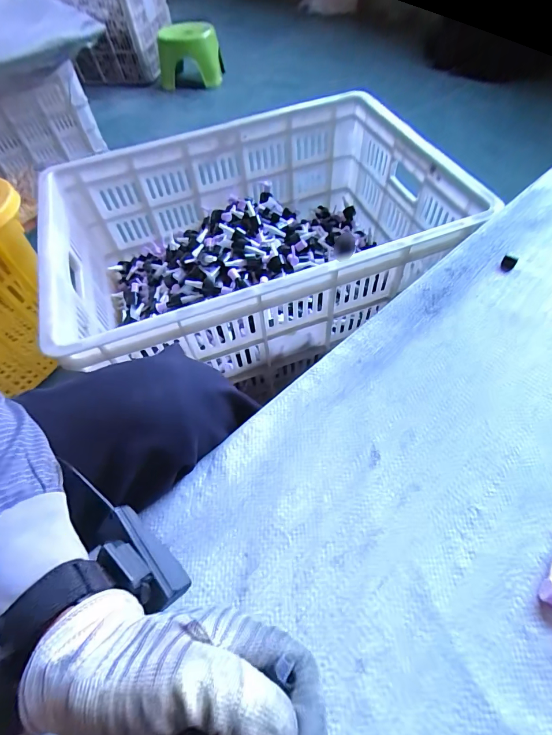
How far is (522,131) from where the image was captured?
1.394 metres

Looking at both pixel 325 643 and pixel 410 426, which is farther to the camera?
pixel 410 426

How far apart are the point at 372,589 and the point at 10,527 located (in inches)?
9.73

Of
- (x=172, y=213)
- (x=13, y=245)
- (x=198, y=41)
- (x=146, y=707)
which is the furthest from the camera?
(x=198, y=41)

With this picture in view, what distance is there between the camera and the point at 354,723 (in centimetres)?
23.6

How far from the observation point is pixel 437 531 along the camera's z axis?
0.295 metres

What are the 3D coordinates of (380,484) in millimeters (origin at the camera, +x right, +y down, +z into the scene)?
(92, 103, 318)

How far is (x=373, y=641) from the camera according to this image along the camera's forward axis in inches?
10.16

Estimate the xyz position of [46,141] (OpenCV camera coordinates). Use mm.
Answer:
(-813, -803, 1280)

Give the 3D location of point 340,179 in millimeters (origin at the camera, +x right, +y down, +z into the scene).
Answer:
(156, -451, 865)

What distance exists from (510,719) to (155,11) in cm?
228.3

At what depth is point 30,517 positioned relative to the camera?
0.709 feet

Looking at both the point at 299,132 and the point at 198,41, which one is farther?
the point at 198,41

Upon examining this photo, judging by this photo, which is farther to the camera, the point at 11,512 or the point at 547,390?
the point at 547,390

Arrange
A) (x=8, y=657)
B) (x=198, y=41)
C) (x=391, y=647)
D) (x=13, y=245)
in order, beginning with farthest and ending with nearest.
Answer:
1. (x=198, y=41)
2. (x=13, y=245)
3. (x=391, y=647)
4. (x=8, y=657)

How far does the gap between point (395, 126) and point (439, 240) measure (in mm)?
272

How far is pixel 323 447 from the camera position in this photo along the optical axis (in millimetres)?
340

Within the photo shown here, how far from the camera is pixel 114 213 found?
78.7 centimetres

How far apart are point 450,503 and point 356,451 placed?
0.287ft

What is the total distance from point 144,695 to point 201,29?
1.726 m

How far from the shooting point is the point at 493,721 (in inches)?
9.18

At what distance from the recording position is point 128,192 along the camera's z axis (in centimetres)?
76.5

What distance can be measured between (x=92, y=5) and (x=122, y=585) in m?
2.328
